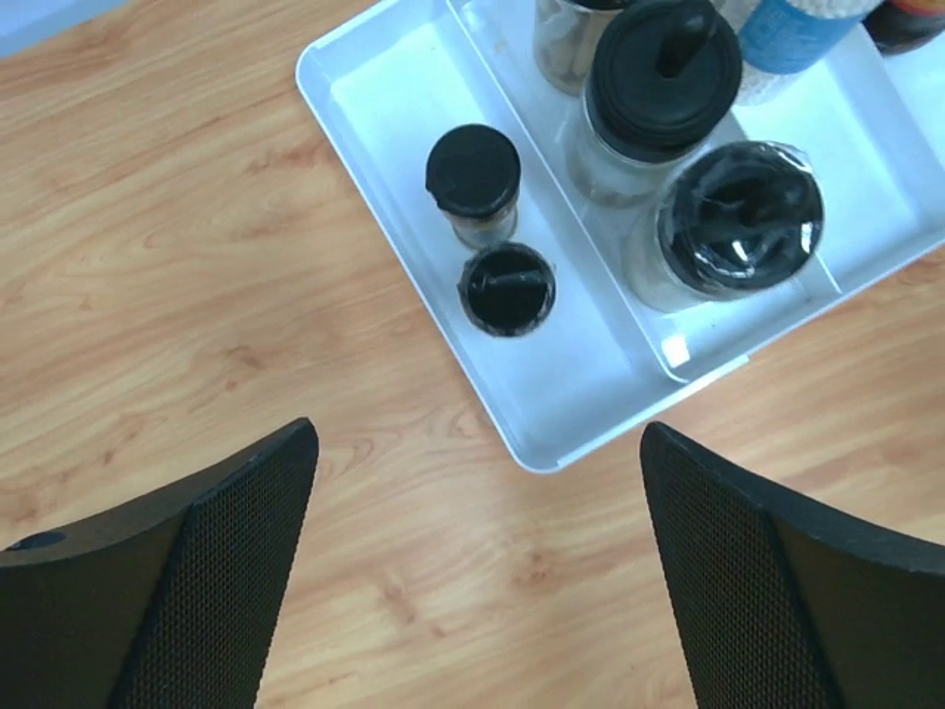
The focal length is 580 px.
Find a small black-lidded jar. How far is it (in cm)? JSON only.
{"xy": [474, 166], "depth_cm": 24.7}
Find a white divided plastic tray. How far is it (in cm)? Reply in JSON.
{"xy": [415, 70], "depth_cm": 35.1}
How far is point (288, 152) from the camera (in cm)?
36.0
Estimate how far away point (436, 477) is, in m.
0.36
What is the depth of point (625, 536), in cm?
35.2
